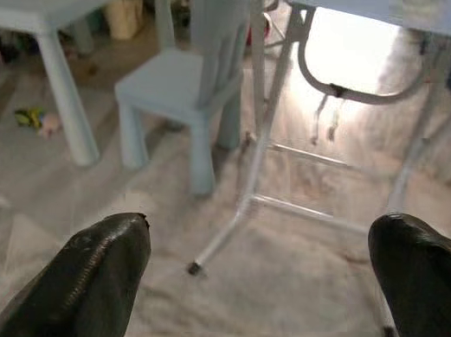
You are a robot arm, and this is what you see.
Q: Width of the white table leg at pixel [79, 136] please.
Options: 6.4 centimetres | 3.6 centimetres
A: 6.4 centimetres
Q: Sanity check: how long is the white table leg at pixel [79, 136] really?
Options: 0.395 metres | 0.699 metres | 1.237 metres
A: 0.395 metres
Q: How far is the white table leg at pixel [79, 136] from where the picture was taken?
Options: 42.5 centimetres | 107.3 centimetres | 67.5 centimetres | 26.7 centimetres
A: 107.3 centimetres
